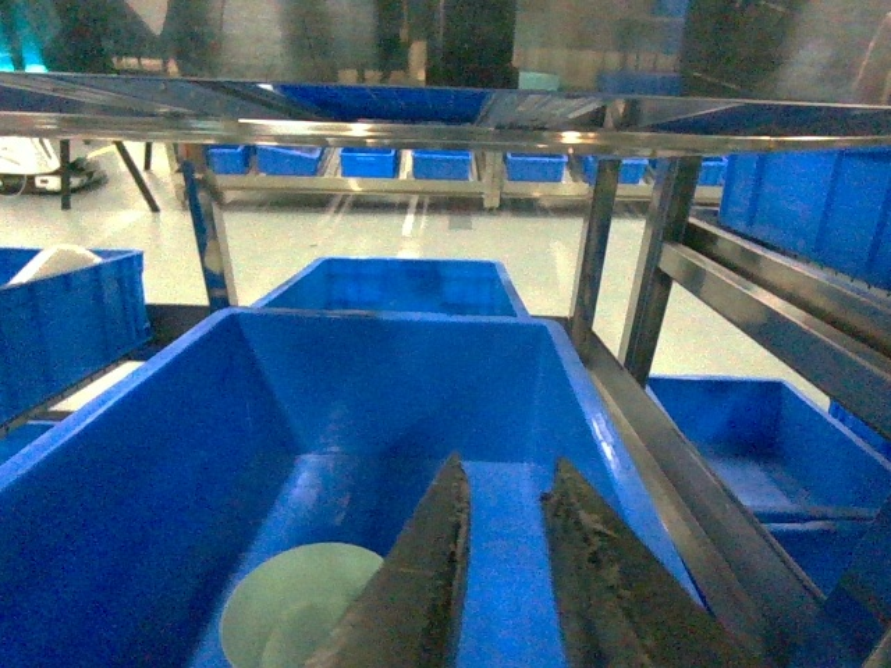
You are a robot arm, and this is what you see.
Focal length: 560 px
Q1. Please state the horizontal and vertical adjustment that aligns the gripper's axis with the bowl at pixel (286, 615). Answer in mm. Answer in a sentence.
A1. It's 141 mm left and 317 mm down in the gripper's frame.

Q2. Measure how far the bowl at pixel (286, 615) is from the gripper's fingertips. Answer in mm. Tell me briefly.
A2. It measures 390 mm.

